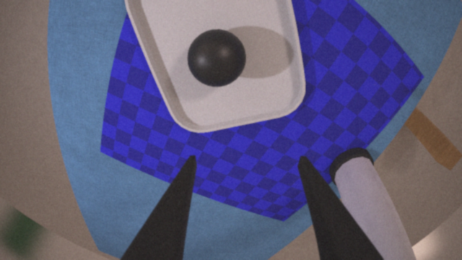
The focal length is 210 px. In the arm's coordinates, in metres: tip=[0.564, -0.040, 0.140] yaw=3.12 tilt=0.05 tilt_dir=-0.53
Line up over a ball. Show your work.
Ball: pixel (216, 58)
Going straight down, the gripper lands at: (245, 62)
Error right in the picture ≈ -0.028 m
Error up in the picture ≈ 0.022 m
Picture right, in the arm's axes = (cos(yaw), sin(yaw)) = (cos(3.12), sin(3.12)) = (-1.000, 0.022)
Picture up, in the arm's axes = (-sin(yaw), cos(yaw)) = (-0.022, -1.000)
Move = error right × picture right + error up × picture up = -0.028 × (-1.000, 0.022) + 0.022 × (-0.022, -1.000) = (0.028, -0.023) m
New position = tip + move = (0.564, -0.040) + (0.028, -0.023) = (0.592, -0.063) m
Length of the move = √(0.028² + (-0.023)²) = 0.036 m
Lined up before moving (within 0.02 m)? 0.036 ≥ 0.02, so no
